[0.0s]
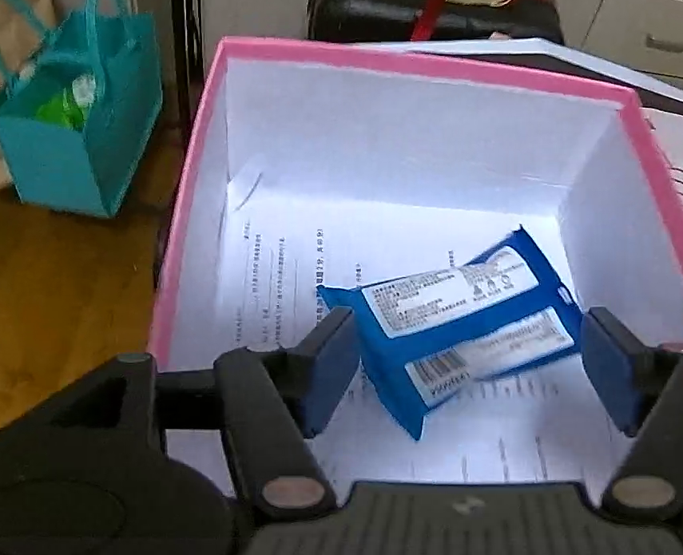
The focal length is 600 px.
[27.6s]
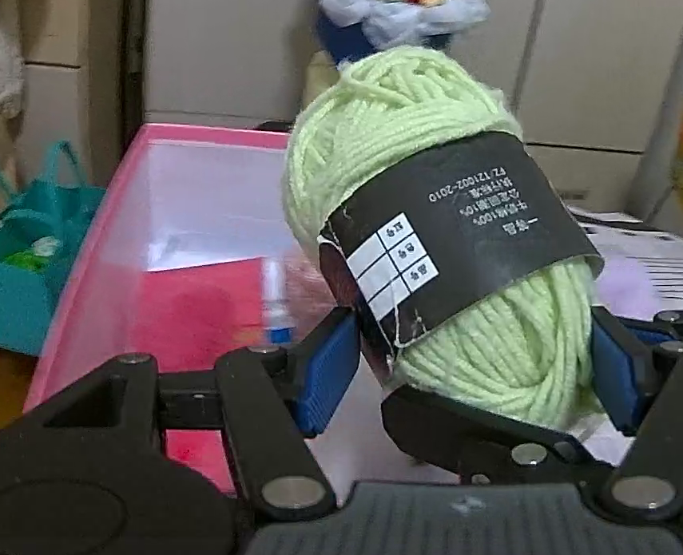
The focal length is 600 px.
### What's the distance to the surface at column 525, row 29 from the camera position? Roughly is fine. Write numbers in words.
thirty-nine inches

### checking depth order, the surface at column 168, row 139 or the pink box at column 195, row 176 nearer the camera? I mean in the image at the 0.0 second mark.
the pink box at column 195, row 176

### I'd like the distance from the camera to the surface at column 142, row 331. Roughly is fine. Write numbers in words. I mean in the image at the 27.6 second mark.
fourteen inches

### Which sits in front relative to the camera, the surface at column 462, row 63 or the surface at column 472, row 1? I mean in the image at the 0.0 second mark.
the surface at column 462, row 63

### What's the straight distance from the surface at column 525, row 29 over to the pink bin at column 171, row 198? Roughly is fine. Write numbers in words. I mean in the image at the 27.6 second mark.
thirty-three inches

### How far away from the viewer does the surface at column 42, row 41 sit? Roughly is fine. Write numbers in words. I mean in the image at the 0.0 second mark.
thirty-four inches

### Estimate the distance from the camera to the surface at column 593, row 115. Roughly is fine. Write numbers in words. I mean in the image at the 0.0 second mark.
eleven inches

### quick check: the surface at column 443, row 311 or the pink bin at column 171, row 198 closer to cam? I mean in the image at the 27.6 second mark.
the surface at column 443, row 311

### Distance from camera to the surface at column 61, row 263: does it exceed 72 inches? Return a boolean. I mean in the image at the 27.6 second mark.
false

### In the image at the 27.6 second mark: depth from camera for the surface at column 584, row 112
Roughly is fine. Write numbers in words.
forty-four inches

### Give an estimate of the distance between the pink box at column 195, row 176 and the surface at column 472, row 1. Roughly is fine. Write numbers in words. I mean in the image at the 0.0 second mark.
twenty-four inches

